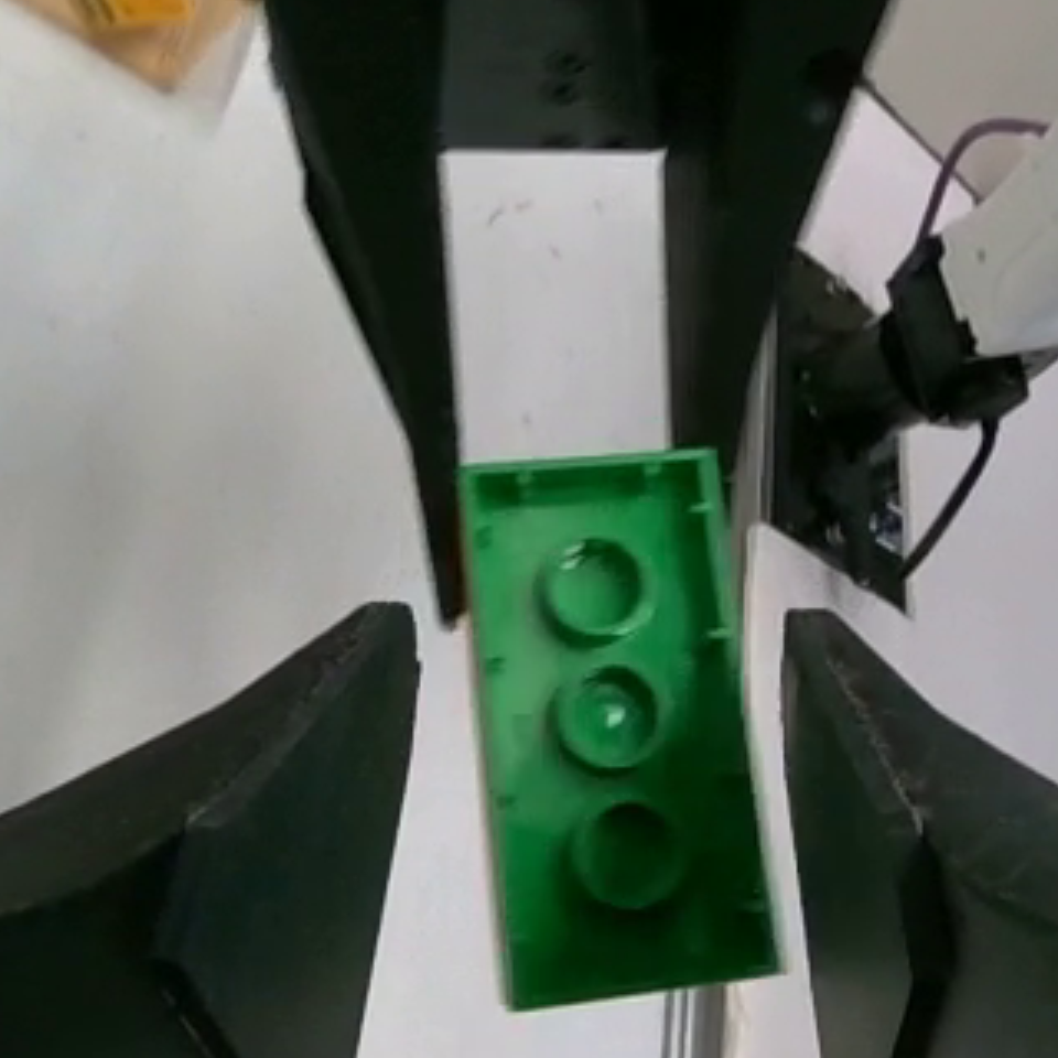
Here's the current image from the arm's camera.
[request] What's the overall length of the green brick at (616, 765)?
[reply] 0.06 metres
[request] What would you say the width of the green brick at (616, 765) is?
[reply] 0.03 metres
